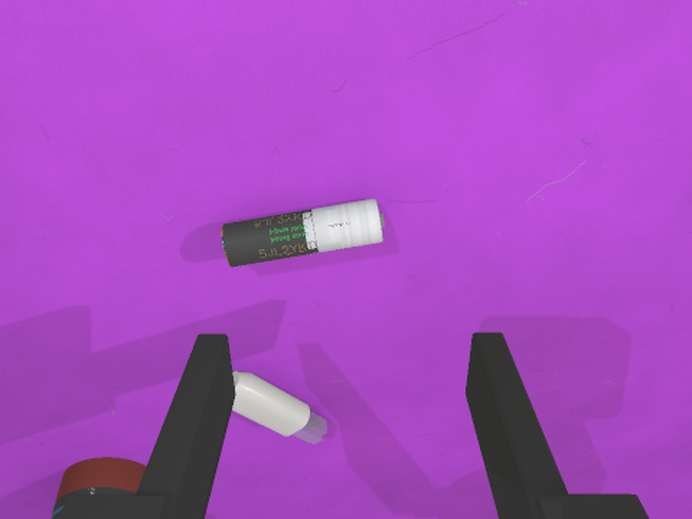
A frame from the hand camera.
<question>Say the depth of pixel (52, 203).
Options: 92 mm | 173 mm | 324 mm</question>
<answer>173 mm</answer>
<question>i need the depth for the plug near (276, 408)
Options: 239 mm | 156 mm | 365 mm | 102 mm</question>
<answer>239 mm</answer>
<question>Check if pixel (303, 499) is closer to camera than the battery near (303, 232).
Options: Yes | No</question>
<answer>No</answer>
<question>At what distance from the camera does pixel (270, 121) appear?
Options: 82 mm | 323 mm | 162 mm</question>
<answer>162 mm</answer>
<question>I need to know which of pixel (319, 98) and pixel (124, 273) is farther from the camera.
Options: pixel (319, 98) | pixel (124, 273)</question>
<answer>pixel (124, 273)</answer>
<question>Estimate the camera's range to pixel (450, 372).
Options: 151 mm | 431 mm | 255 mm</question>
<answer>255 mm</answer>
